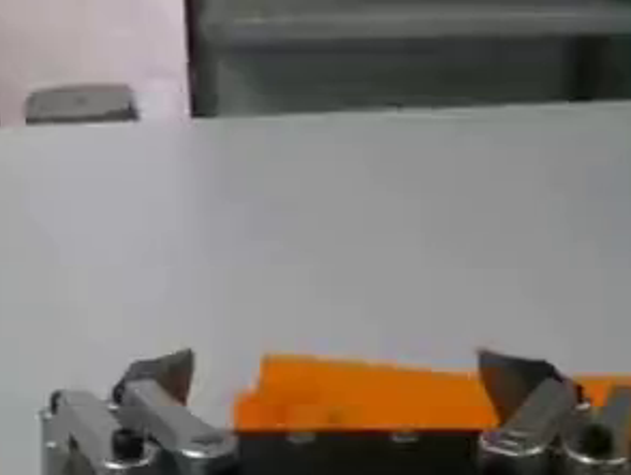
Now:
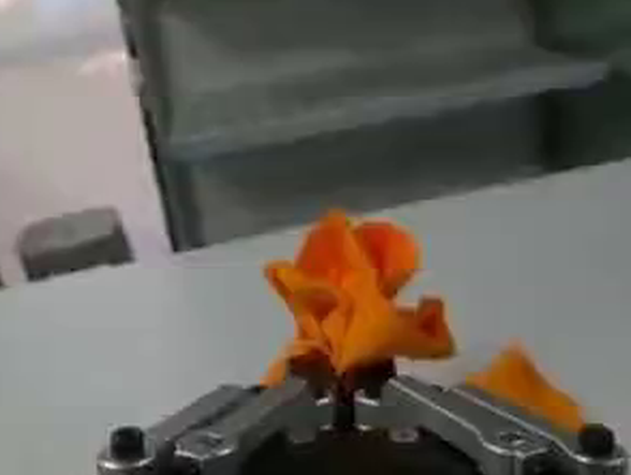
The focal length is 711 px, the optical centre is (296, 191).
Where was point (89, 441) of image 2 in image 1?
[154, 277]
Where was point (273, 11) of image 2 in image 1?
out of view
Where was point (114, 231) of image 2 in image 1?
[127, 107]
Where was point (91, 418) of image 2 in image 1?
[154, 255]
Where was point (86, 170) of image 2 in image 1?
[102, 43]
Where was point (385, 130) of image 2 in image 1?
[417, 50]
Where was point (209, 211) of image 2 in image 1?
[224, 104]
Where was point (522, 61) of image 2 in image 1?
out of view
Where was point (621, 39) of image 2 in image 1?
out of view
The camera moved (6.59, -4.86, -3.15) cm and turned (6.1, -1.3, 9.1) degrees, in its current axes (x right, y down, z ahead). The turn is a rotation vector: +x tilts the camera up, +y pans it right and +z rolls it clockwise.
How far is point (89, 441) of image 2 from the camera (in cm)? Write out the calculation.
In image 1: (154, 277)
Lens distortion: small
Corrected for the turn = (154, 277) rotated by (-6.1, 1.3, -9.1) degrees = (190, 375)
Disparity in x = 190 - 89 = 101 px
Pixels from centre = 190 - 296 = -106 px
Depth = (focal length × move right - pixels from centre × move ahead) / disparity = (711 × 6.59 - (-106) × (-3.15)) / 101 = (4685.49 - 333.9) / 101 = 4351.59 / 101 = 43.1 cm
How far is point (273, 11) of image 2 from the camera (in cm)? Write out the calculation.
In image 1: out of view, so can't triangulate
Depth ≈ 165.6 cm
